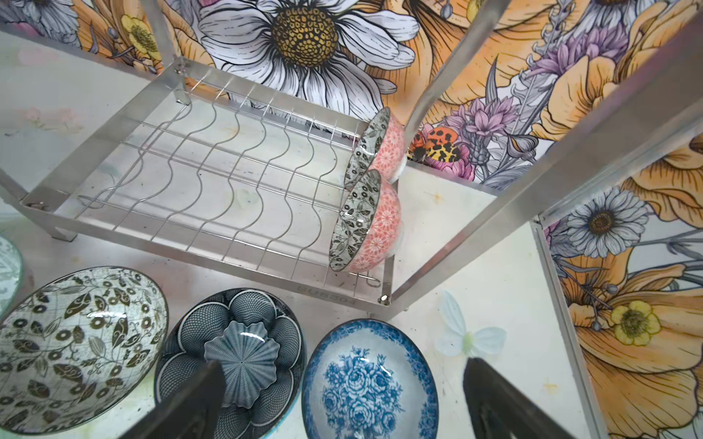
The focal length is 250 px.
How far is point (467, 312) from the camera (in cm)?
36.0
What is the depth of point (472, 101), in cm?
41.3
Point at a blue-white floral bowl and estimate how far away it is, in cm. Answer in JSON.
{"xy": [369, 390], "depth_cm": 25.2}
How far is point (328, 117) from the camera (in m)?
0.412
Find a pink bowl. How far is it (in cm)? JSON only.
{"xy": [357, 223], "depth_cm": 33.6}
